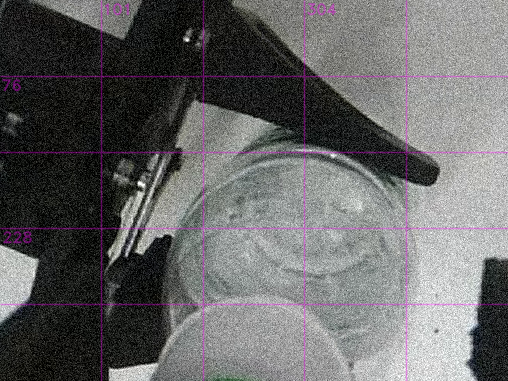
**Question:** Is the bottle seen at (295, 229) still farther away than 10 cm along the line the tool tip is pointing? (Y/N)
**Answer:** N

